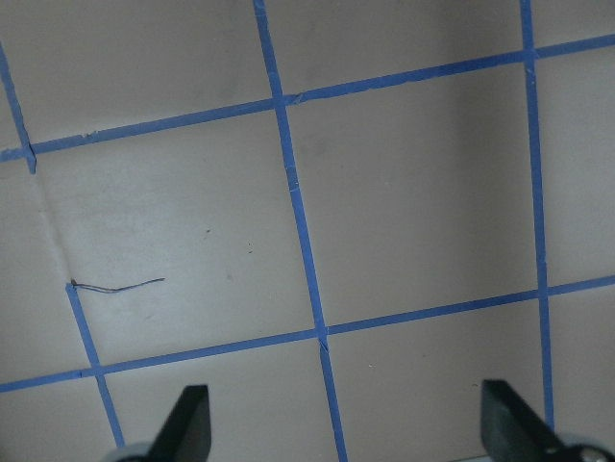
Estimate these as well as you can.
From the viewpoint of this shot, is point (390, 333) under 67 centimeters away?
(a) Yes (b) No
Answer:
a
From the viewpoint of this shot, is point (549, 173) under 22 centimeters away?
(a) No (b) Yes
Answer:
a
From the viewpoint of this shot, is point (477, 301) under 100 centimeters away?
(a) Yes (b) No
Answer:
a
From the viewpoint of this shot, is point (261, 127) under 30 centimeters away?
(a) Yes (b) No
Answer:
b
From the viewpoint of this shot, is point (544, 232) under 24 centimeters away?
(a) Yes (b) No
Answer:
b
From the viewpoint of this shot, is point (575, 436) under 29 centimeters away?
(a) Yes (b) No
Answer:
b
